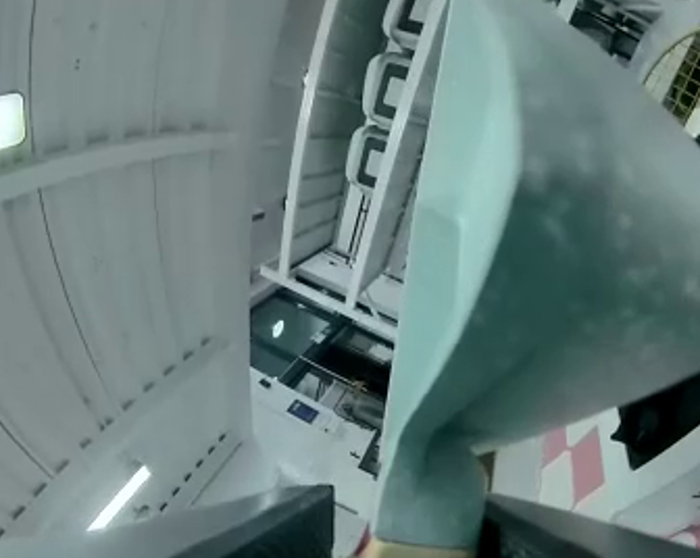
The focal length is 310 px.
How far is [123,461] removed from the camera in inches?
87.21

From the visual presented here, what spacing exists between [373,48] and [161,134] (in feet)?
4.249

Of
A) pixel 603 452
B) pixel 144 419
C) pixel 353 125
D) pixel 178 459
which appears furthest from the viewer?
pixel 178 459

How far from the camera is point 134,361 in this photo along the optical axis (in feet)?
7.166

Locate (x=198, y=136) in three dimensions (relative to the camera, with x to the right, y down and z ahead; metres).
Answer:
(-0.906, -0.867, 1.830)

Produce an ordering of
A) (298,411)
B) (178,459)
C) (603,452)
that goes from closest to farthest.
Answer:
(603,452) → (178,459) → (298,411)

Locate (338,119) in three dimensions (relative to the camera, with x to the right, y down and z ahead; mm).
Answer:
(-71, -809, 1585)

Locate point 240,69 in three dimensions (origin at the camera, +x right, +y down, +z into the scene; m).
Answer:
(-0.771, -1.449, 2.045)

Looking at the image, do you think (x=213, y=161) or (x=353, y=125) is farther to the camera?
(x=213, y=161)

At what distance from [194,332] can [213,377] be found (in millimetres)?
720

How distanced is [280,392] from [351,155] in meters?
4.056

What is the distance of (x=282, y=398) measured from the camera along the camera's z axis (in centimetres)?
457.2

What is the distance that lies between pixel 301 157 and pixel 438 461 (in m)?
1.517

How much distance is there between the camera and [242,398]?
354.2 cm

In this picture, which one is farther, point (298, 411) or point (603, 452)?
point (298, 411)

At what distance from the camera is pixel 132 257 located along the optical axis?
6.390ft

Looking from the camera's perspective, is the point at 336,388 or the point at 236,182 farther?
the point at 336,388

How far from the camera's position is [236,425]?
3.800 meters

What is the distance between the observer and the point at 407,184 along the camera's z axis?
5.498 feet

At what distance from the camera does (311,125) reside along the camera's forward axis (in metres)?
1.401

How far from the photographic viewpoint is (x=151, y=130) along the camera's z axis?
172.4cm

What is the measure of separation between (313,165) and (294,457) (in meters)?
3.738

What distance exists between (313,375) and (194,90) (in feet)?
14.237
